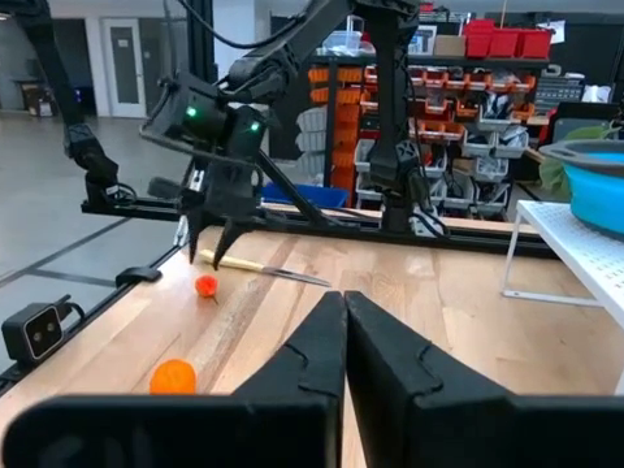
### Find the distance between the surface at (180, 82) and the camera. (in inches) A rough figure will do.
Roughly 18 in

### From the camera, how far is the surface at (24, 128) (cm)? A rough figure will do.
Roughly 508 cm

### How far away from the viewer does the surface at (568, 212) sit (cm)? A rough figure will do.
Roughly 52 cm

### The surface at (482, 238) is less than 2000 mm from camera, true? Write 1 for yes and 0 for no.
1

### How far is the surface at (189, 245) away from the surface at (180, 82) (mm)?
Roughly 330 mm

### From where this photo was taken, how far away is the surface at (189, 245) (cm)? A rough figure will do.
Roughly 72 cm

